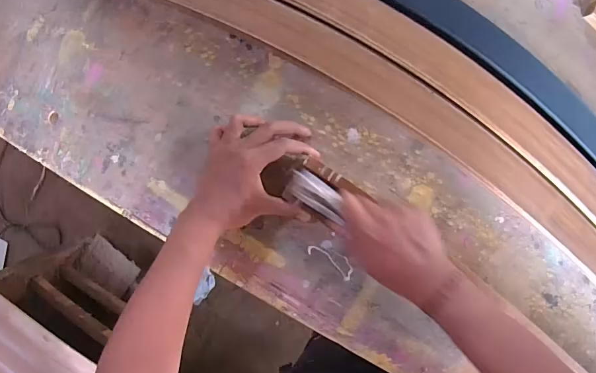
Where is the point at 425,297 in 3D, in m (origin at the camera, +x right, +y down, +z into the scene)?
(0.135, 0.113, 0.401)

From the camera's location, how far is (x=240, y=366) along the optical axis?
1.363 metres

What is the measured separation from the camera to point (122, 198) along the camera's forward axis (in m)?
0.537

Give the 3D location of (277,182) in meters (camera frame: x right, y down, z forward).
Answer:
(-0.025, -0.005, 0.520)

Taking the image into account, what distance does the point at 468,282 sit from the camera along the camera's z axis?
0.399m

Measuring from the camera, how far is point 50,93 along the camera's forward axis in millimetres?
529

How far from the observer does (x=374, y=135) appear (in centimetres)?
52.9

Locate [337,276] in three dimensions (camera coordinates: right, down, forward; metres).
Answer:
(0.053, 0.120, 0.537)

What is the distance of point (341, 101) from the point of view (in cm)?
52.9

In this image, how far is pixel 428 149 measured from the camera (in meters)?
0.529

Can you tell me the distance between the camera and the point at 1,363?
64.7cm

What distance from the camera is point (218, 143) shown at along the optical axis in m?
0.513

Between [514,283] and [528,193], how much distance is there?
142mm

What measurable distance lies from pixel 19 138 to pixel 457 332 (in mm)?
665
